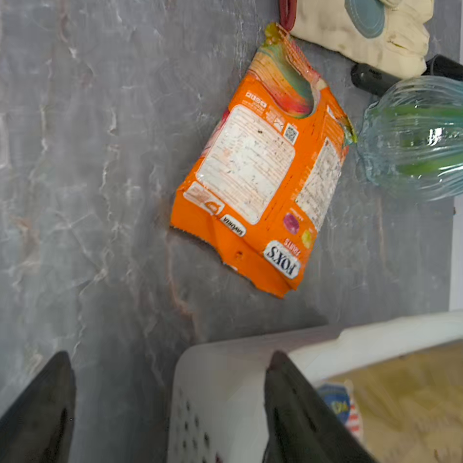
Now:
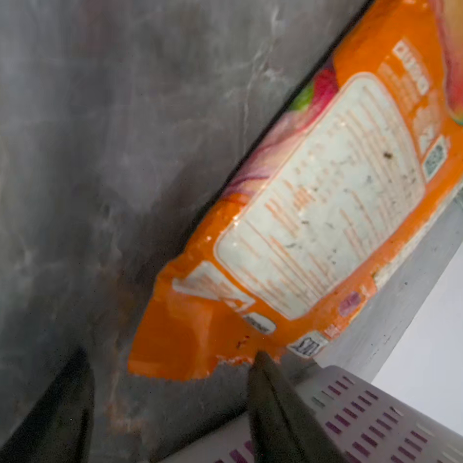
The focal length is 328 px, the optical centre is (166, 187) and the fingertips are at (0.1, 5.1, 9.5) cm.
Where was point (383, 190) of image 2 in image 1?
[266, 147]
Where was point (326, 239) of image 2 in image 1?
[245, 169]
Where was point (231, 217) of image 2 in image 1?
[201, 167]
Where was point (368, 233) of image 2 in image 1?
[270, 168]
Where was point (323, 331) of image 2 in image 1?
[284, 244]
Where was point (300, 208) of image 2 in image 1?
[227, 156]
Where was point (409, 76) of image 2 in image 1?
[255, 102]
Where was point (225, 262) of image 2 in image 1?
[202, 181]
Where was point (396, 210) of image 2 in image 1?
[280, 157]
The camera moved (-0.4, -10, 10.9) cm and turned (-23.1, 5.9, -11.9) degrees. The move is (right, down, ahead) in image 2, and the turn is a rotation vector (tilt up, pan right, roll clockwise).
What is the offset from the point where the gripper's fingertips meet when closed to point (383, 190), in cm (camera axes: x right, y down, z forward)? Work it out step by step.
Match in image 1: (266, 147)
Lens distortion: small
Without the rotation = (266, 147) rotated by (23.1, -5.9, 11.9) degrees = (262, 24)
Disparity in y = 24 - 190 = -166 px
Pixels from centre = 24 - 187 = -163 px
Depth = (focal length · move down - pixels from centre · move ahead) / disparity = (328 · (-10) - (-163) · 10.9) / (-166) = (-3280 - (-1776.7)) / (-166) = -1503.3 / (-166) = 9.1 cm
Right of the camera = (x - centre x) · depth / focal length = (383 - 166) · 9.1 / 328 = 6.0 cm
Down from the camera = (y - centre y) · depth / focal length = (190 - 187) · 9.1 / 328 = 0.1 cm
Offset = (right, down, depth) - fingertips = (6.0, 0.1, 9.1) - (0.1, 5.1, 9.5) = (5.9, -5.0, -0.4) cm
Is that point where the fingertips would close? no
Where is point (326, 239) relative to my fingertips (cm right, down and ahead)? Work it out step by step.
Match in image 1: (245, 169)
Lens distortion: small
Without the rotation = (245, 169) rotated by (23.1, -5.9, 11.9) degrees = (233, 44)
Disparity in y = 44 - 239 = -195 px
Pixels from centre = 44 - 187 = -143 px
Depth = (focal length · move down - pixels from centre · move ahead) / disparity = (328 · (-10) - (-143) · 10.9) / (-195) = (-3280 - (-1558.7)) / (-195) = -1721.3 / (-195) = 8.8 cm
Right of the camera = (x - centre x) · depth / focal length = (326 - 166) · 8.8 / 328 = 4.3 cm
Down from the camera = (y - centre y) · depth / focal length = (239 - 187) · 8.8 / 328 = 1.4 cm
Offset = (right, down, depth) - fingertips = (4.3, 1.4, 8.8) - (0.1, 5.1, 9.5) = (4.2, -3.7, -0.7) cm
Is that point where the fingertips would close? no
